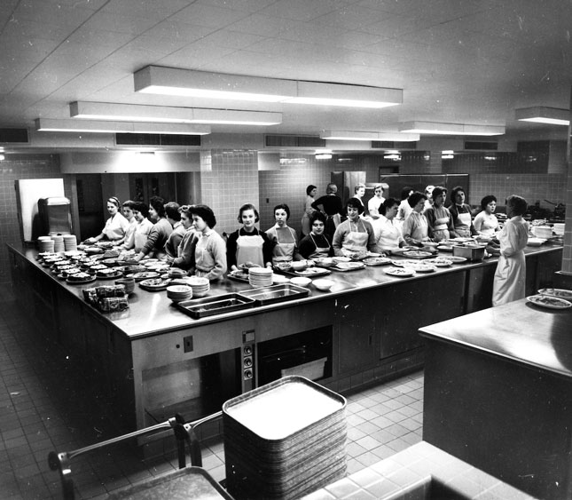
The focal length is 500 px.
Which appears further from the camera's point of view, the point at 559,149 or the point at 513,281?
the point at 559,149

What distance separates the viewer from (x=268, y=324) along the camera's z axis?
423 centimetres

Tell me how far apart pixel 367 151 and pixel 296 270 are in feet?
29.8

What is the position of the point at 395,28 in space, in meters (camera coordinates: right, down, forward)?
(0.61, -1.22, 2.77)

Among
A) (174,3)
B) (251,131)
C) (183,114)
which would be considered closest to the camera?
(174,3)

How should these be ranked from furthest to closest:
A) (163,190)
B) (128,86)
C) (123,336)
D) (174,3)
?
(163,190) > (128,86) > (123,336) > (174,3)

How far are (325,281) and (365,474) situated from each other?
126 inches

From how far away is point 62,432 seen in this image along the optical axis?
4082mm

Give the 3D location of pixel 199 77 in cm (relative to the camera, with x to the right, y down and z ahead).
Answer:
(-65, -129, 378)

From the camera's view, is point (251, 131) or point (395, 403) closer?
point (395, 403)

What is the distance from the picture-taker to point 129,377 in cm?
366

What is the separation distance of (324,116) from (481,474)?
581cm

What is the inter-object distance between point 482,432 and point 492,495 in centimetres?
91

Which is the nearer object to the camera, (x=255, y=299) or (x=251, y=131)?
(x=255, y=299)

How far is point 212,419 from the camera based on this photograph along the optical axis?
1.93 metres

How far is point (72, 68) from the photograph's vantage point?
11.8 ft

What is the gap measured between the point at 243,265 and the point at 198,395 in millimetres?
1591

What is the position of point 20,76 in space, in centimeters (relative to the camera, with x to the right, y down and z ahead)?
(-201, -131, 382)

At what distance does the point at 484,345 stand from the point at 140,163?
8957 millimetres

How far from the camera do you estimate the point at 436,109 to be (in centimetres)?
649

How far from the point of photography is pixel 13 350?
6.09 metres

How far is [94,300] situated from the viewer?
4.27 meters

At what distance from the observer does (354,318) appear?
15.9ft
